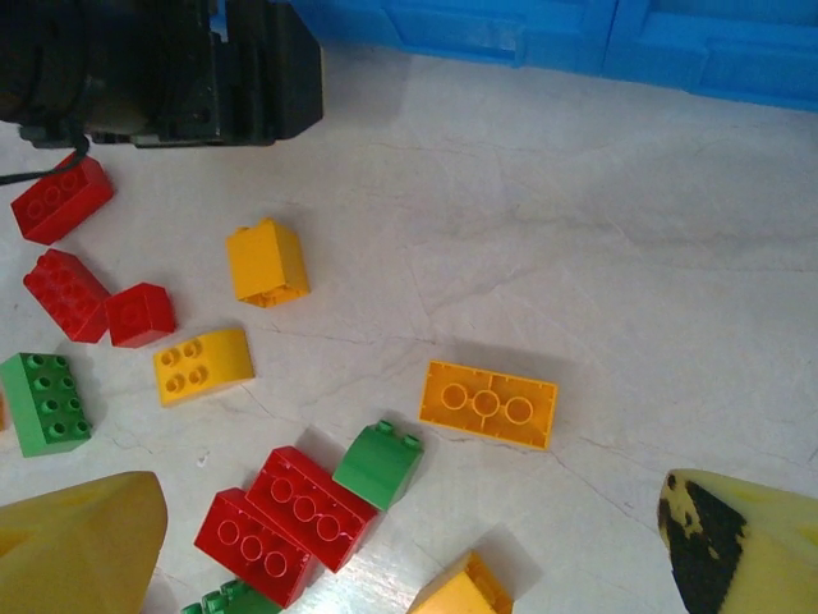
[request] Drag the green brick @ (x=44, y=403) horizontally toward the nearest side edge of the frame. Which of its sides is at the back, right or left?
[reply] Right
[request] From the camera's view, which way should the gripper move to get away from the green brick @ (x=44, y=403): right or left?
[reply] Right
